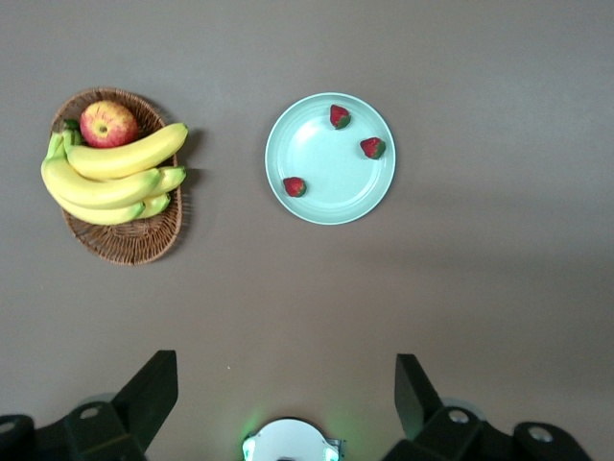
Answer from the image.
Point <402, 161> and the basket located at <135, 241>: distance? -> 0.464 metres
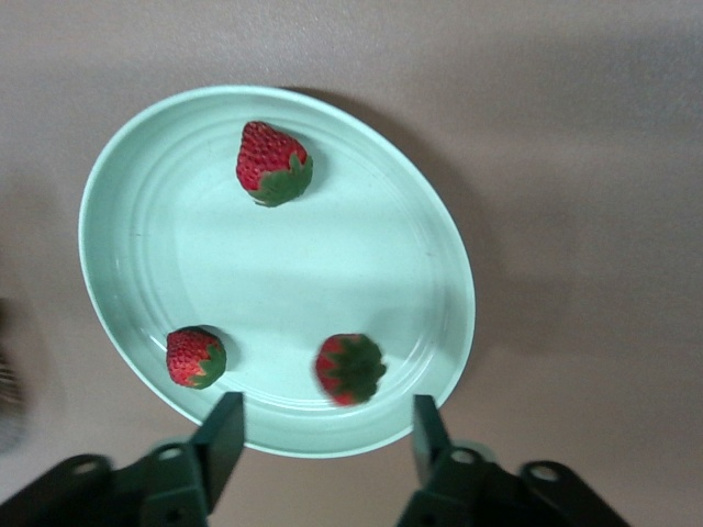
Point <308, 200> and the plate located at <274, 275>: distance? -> 0.047 metres
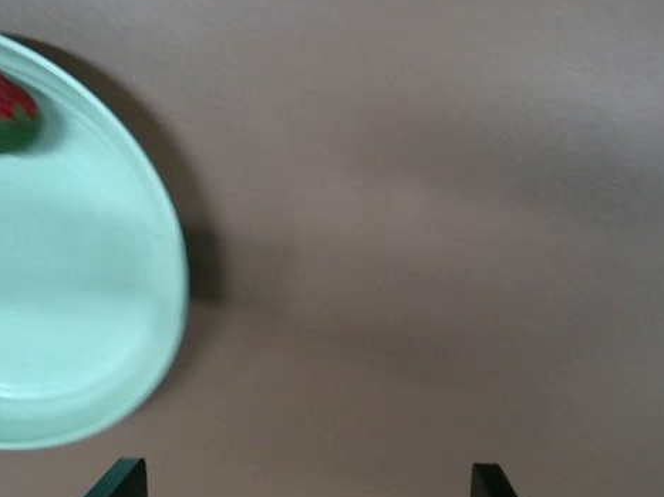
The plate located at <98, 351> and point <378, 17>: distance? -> 0.208 metres
